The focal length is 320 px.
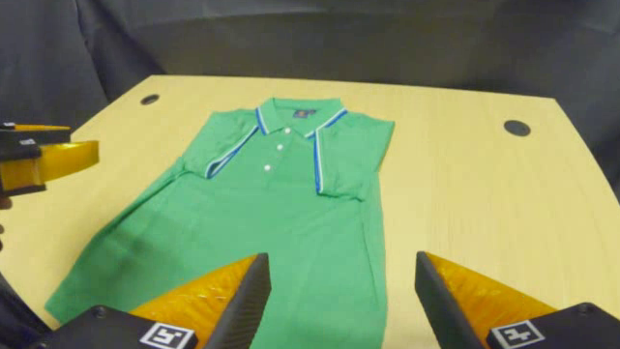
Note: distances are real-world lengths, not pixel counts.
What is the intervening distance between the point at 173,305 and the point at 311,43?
2.088 feet

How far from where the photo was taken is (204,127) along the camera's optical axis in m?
0.561

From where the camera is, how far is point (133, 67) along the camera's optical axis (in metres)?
0.800

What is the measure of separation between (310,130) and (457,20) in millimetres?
375

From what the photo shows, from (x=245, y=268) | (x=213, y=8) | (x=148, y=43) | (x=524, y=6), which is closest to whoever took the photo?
(x=245, y=268)

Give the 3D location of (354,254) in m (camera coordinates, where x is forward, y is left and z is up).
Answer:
(0.336, -0.048, -0.104)

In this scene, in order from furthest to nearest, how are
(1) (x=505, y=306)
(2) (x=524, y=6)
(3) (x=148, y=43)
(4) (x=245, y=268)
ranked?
(3) (x=148, y=43)
(2) (x=524, y=6)
(4) (x=245, y=268)
(1) (x=505, y=306)

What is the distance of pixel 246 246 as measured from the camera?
0.356 m

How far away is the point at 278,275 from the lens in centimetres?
32.4

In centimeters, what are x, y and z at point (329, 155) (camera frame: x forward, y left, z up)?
(46.7, -2.9, 3.3)

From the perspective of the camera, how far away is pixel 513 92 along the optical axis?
558 mm

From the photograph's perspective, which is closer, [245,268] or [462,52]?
[245,268]

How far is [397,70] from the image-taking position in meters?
0.605

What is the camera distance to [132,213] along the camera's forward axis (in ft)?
1.315

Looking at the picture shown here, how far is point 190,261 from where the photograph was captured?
0.340 metres

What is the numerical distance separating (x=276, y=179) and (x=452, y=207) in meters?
0.245

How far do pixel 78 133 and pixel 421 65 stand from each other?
826 millimetres

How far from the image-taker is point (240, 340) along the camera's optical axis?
0.323 ft

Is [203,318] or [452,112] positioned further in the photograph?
[452,112]

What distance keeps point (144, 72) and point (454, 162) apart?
883 millimetres

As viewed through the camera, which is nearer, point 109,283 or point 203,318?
point 203,318

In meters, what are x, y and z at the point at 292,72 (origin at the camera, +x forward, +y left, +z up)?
(0.682, 0.044, 0.267)

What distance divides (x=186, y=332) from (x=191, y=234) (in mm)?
316
